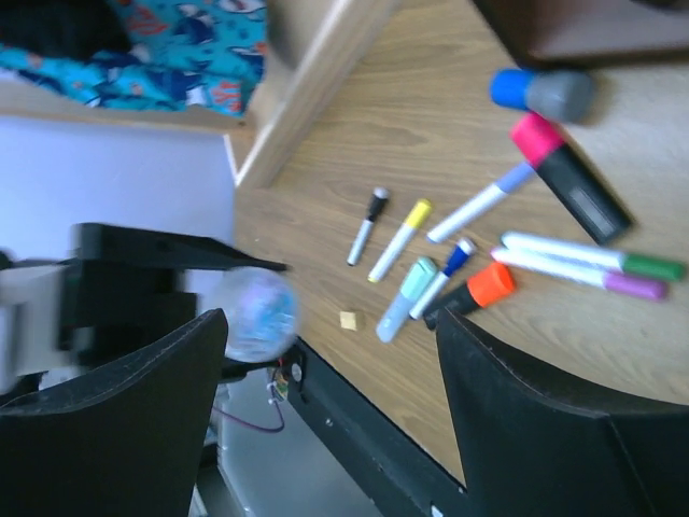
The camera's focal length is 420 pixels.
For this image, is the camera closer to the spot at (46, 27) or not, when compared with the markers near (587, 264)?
Nope
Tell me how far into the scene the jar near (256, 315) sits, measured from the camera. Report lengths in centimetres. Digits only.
26.2
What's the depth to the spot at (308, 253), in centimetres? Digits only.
62.4
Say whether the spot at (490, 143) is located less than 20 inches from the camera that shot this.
Yep
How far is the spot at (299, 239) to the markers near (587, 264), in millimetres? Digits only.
429
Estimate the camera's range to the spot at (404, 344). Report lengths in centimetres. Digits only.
46.2
